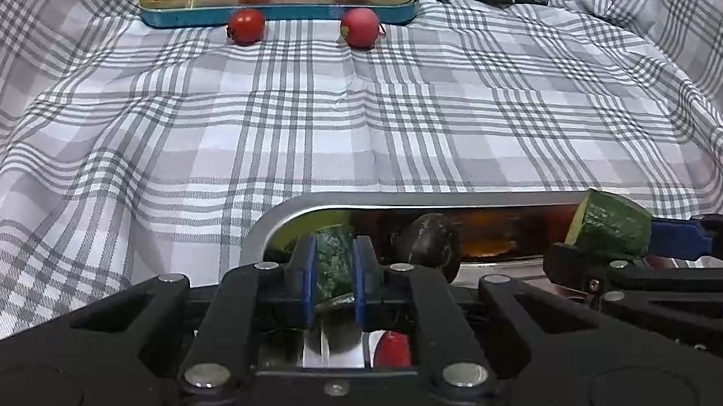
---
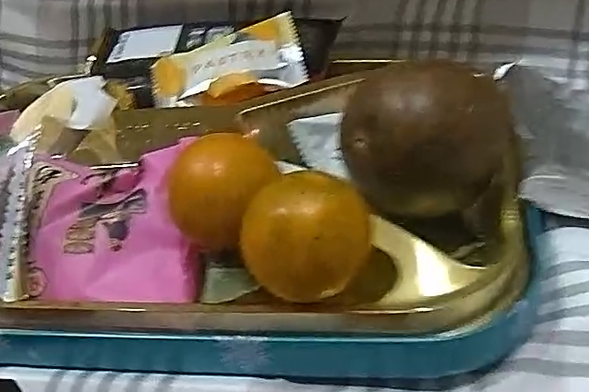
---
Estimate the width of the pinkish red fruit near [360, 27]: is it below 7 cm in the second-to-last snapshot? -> Yes
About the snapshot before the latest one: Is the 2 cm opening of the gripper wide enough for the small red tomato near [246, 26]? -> No
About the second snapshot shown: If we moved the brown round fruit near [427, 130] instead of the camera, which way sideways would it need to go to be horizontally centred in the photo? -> Left
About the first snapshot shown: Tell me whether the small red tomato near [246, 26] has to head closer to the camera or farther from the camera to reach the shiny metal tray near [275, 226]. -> Closer
